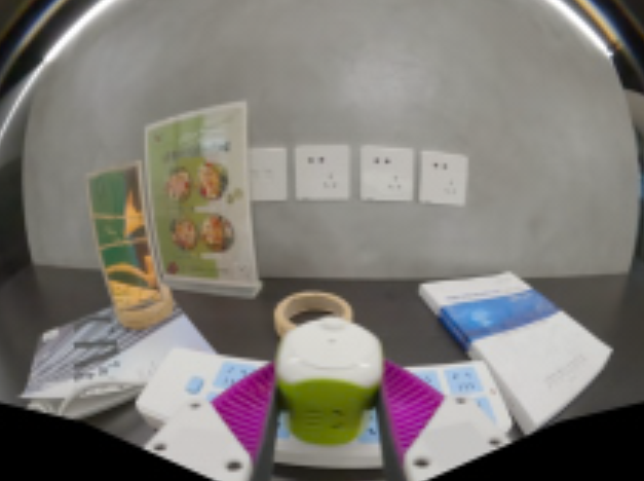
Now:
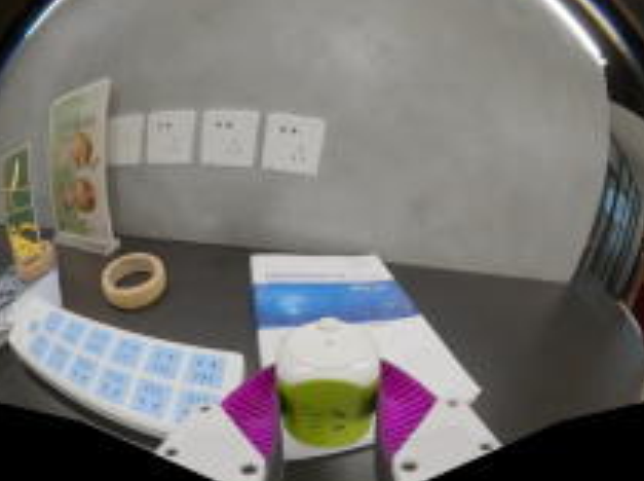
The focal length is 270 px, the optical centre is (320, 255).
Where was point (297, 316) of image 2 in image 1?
[491, 326]
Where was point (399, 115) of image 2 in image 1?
[514, 148]
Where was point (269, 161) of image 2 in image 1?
[426, 195]
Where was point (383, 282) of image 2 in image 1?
[526, 291]
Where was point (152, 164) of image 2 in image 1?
[303, 201]
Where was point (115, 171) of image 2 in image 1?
[254, 207]
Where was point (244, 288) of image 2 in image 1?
[427, 313]
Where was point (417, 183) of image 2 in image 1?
[532, 205]
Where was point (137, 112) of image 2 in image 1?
[276, 144]
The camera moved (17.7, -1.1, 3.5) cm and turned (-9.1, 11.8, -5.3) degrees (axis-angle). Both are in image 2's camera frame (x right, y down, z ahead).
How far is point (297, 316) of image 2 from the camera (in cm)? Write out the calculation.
Same point in image 1: (491, 326)
Lens distortion: too large to triangulate
Estimated depth ≈ 30.8 cm
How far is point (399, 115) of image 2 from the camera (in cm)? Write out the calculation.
Same point in image 1: (514, 148)
Lens distortion: too large to triangulate
Estimated depth ≈ 37.4 cm
